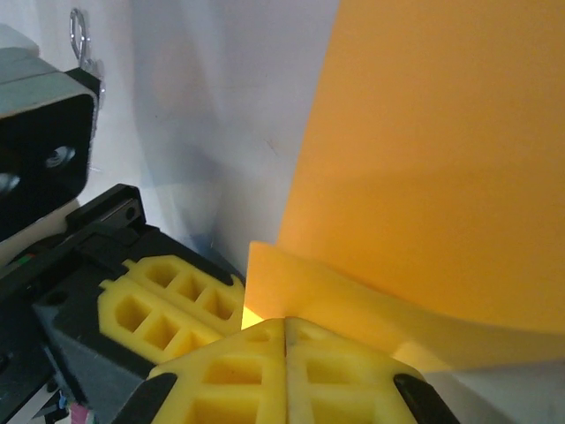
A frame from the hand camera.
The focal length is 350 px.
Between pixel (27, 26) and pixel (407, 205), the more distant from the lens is pixel (27, 26).
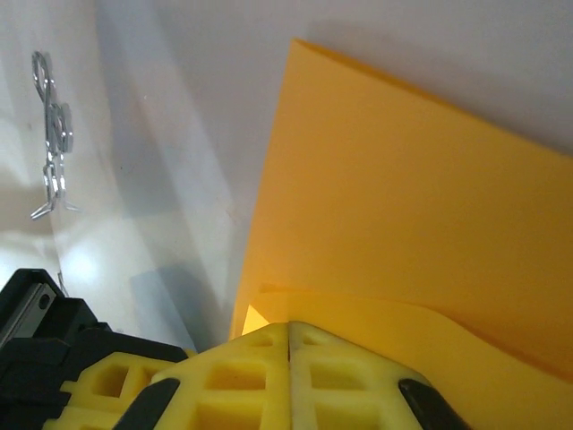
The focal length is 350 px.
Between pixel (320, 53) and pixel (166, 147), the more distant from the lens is pixel (166, 147).
